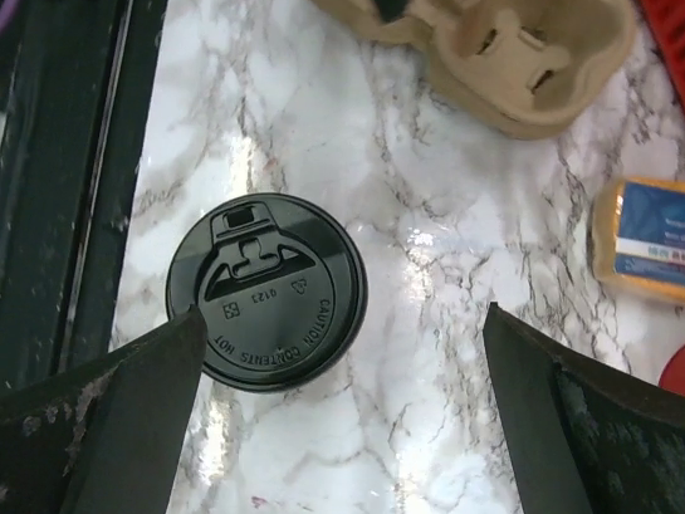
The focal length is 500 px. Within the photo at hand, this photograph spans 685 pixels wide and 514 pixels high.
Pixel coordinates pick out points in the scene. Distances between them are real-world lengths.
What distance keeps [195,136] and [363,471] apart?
0.834 feet

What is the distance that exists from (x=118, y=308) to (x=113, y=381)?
257 millimetres

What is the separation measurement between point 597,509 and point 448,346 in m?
0.25

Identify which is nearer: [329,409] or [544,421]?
[544,421]

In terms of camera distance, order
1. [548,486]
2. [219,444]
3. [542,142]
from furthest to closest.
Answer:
[542,142], [219,444], [548,486]

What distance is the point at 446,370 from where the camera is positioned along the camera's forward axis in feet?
1.05

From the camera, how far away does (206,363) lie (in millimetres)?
209

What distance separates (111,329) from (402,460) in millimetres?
210

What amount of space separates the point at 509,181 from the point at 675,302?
13.0cm

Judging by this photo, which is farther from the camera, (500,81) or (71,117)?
(71,117)

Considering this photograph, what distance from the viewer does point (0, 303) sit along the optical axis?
338 mm

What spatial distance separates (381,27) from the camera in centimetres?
30.7

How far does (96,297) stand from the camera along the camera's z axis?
0.34m

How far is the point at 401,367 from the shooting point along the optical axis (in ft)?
1.05

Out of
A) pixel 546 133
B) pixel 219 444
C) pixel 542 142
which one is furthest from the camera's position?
pixel 542 142

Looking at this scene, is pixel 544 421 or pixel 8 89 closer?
pixel 544 421

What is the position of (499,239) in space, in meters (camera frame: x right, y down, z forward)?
(0.107, -0.012, 0.333)

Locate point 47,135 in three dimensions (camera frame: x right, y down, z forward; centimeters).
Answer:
(-21.0, -8.7, 35.7)

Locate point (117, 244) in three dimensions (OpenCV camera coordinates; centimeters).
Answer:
(-15.5, -0.9, 34.5)

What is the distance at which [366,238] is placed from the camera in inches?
13.23

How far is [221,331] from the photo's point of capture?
209 mm

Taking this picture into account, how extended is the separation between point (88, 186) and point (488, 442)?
0.32 m

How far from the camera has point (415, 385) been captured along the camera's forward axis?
12.53 inches
